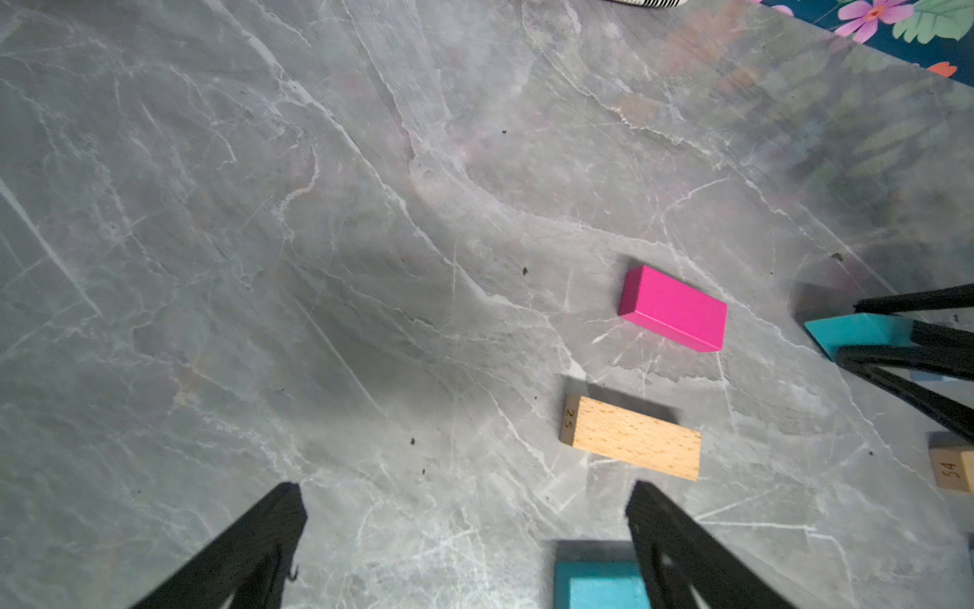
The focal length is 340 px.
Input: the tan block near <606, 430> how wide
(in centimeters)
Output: 2.4 centimeters
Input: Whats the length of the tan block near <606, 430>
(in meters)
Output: 0.078 meters
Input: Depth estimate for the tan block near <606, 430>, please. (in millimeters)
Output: 175 millimeters
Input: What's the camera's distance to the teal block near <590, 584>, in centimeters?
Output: 16.3 centimeters
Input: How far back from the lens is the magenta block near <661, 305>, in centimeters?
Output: 19.5 centimeters
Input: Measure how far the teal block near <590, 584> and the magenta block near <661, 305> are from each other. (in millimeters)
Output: 139 millimeters
